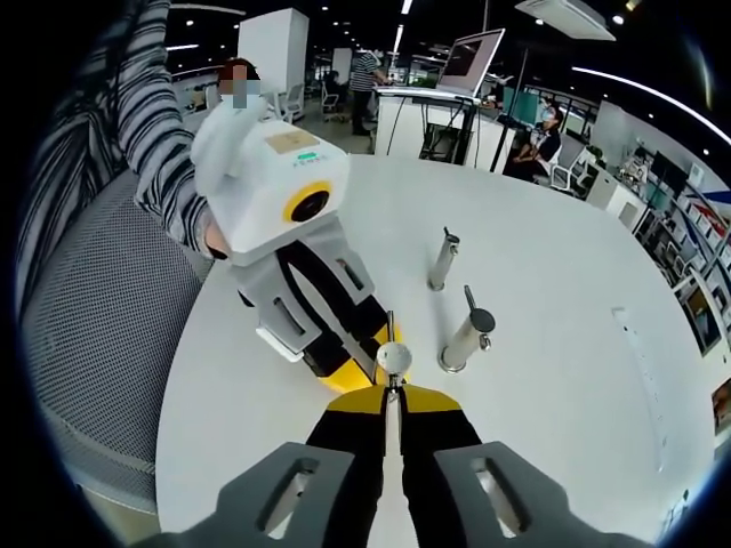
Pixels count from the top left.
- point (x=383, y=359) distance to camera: 12.8 centimetres
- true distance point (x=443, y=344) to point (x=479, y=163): 205.5 centimetres
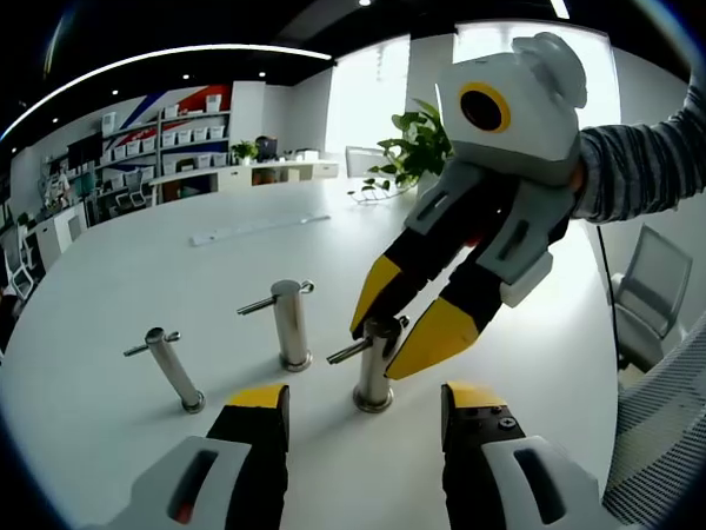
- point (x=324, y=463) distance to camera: 10.6 centimetres
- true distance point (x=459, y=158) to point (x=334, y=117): 442.4 centimetres
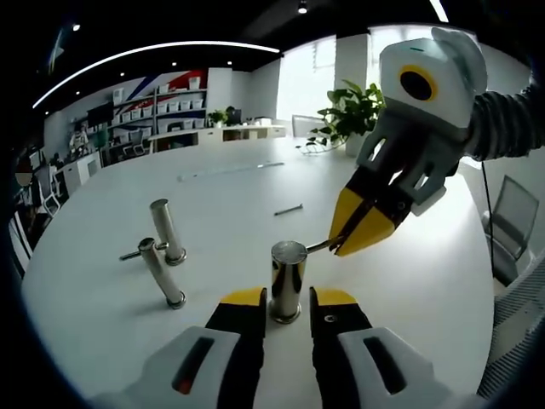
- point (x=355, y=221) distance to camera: 13.0 centimetres
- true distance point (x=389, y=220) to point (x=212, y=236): 18.7 centimetres
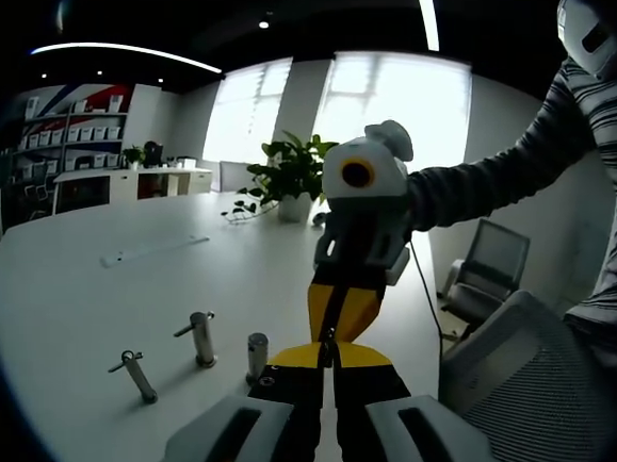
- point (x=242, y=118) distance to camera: 337.2 centimetres
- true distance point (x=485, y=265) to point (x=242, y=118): 385.8 centimetres
